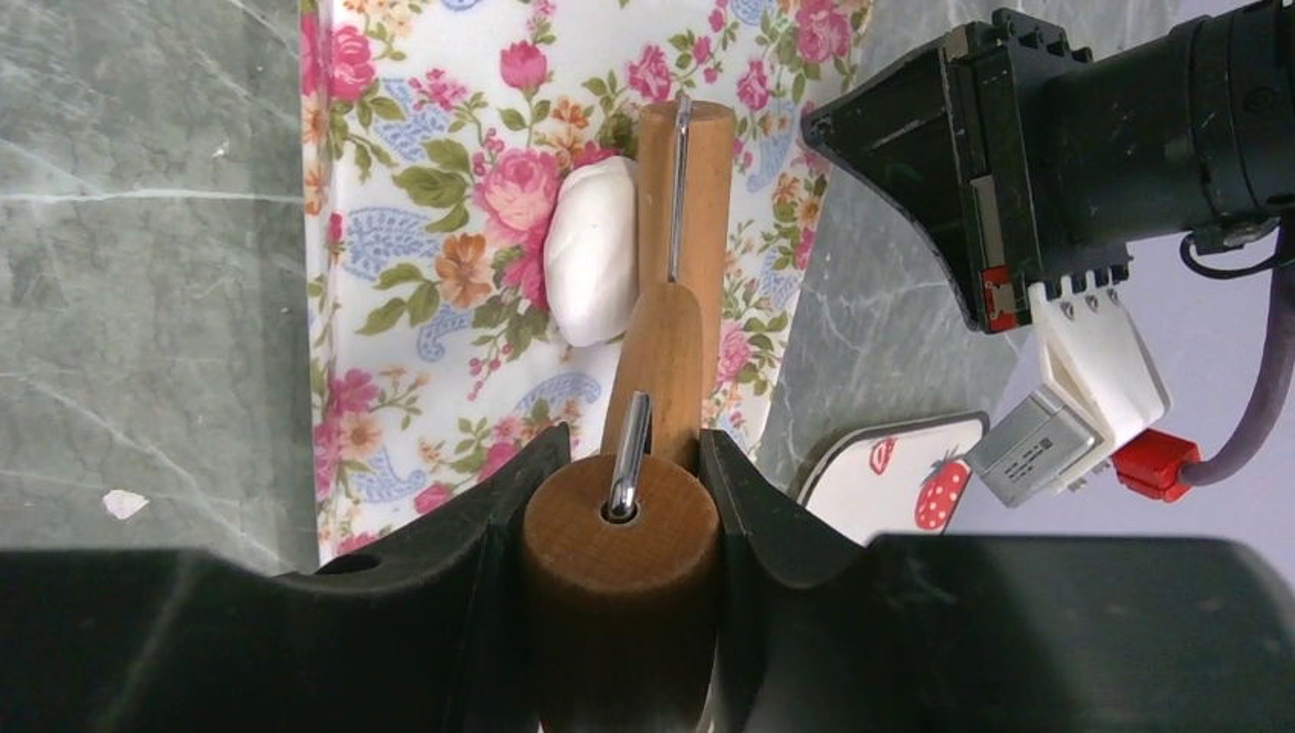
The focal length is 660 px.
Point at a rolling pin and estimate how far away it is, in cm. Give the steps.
Pixel: (622, 518)
Endpoints: (530, 500), (710, 500)
Size in pixels = 710 - 530 = 180 px
Real size ≈ 2.8 cm
Distance = focal length · real size / size in pixels = 660 · 2.8 / 180 = 10.3 cm
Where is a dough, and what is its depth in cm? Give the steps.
Pixel: (591, 255)
Endpoints: (589, 165), (591, 344)
Size in pixels = √((591 - 589)² + (344 - 165)²) = 179 px
Real size ≈ 6.4 cm
Distance = focal length · real size / size in pixels = 660 · 6.4 / 179 = 23.6 cm
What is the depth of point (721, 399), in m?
0.33
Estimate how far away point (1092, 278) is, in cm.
22.1
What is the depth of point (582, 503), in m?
0.10
